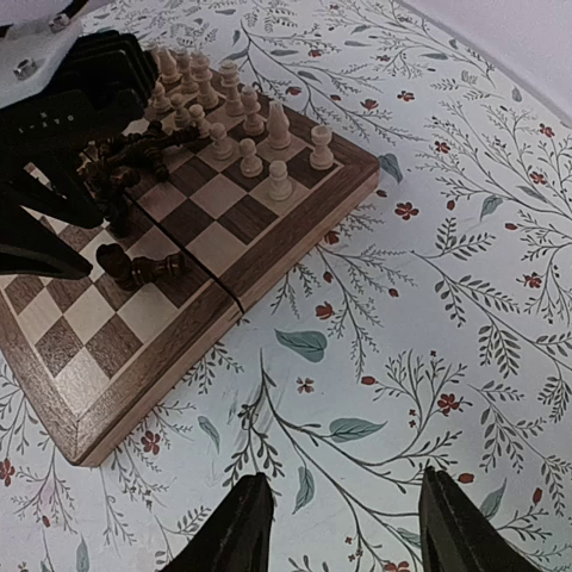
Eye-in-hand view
* **fingertip plane to the board at 93,350 (cm):** 11
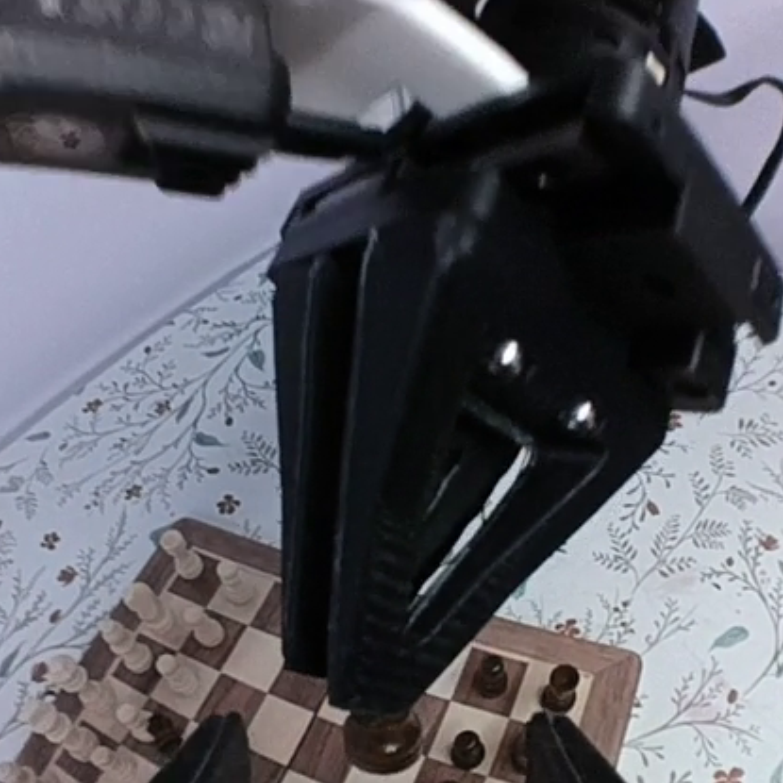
* **fingertip plane to the dark pawn at 468,753 (cm):** 11
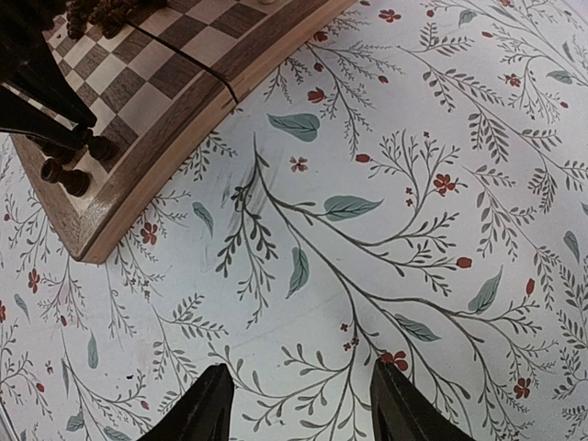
* **fingertip plane to the board at 160,84 (cm):** 13
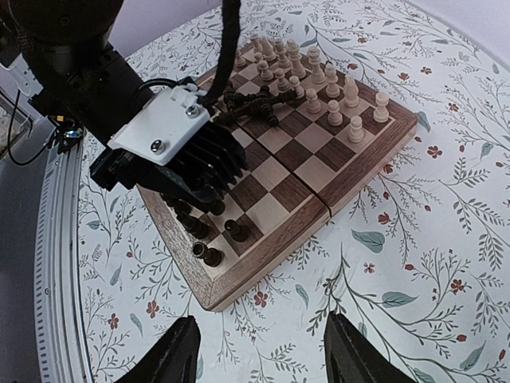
* **fingertip plane to the board at 307,171 (cm):** 18
